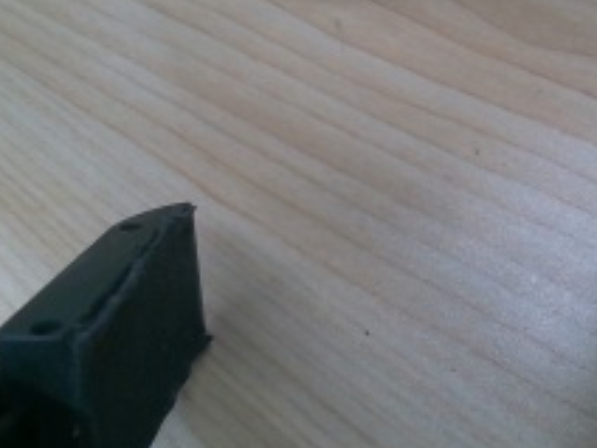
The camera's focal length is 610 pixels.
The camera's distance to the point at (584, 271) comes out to 0.101 metres.
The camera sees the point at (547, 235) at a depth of 0.105 metres.
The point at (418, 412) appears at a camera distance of 0.095 metres.
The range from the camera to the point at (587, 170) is 0.109 metres.
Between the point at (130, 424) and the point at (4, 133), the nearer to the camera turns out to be the point at (130, 424).
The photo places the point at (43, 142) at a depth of 0.126 metres.
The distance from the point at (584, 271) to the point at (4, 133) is 0.113 metres.
